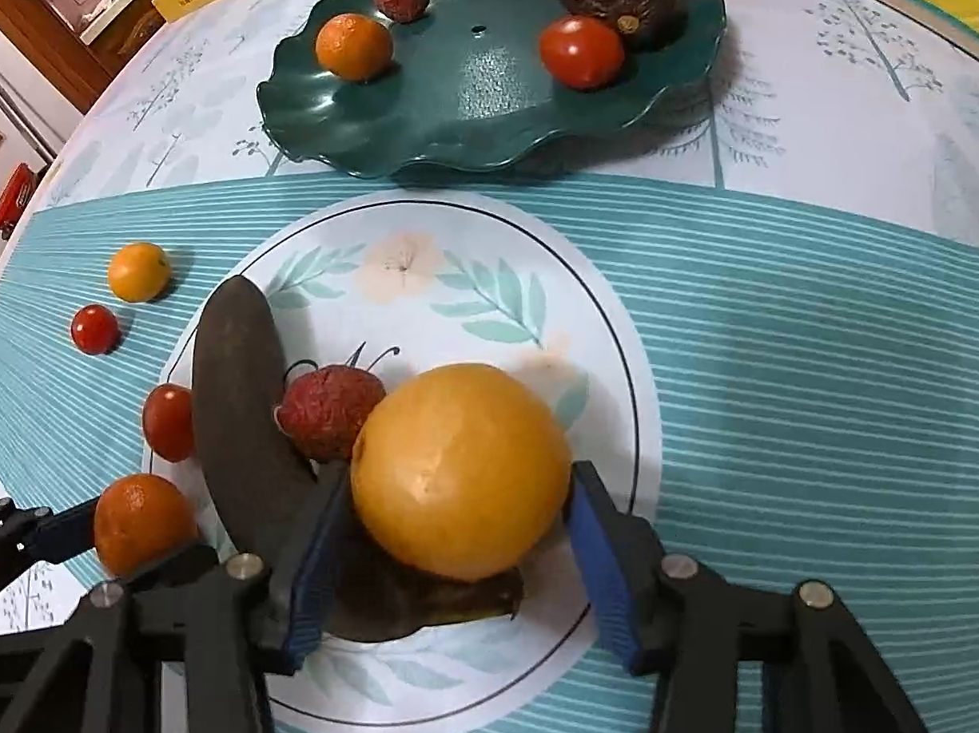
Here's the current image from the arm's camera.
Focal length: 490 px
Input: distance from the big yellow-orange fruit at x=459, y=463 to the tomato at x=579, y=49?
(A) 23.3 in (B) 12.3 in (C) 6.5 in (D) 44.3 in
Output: C
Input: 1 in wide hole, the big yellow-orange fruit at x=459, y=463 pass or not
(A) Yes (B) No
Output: B
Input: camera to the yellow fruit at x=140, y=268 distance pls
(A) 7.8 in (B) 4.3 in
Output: A
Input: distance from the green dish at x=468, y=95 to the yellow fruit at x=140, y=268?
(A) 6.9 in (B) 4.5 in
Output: A
